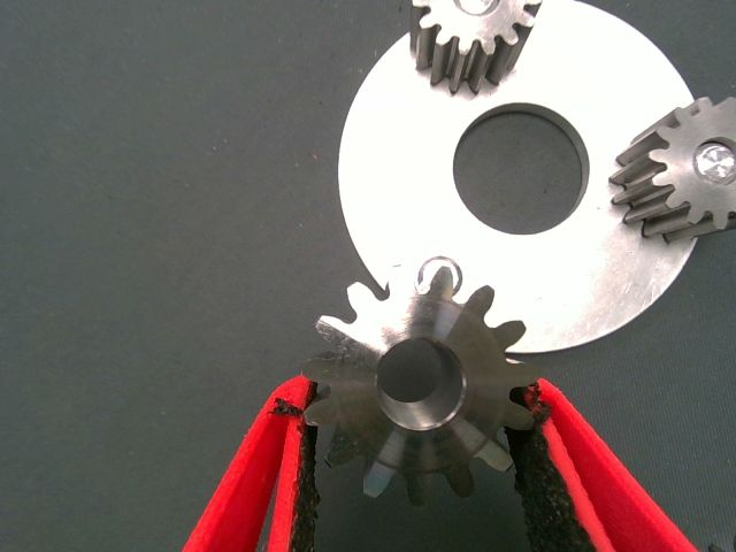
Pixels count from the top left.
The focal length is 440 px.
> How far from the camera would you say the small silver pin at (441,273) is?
82 millimeters
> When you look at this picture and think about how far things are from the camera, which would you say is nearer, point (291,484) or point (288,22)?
point (291,484)
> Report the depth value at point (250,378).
181 millimeters
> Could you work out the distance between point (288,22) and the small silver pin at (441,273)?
160 millimeters
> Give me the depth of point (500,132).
178 millimeters
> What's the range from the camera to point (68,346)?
187 millimeters
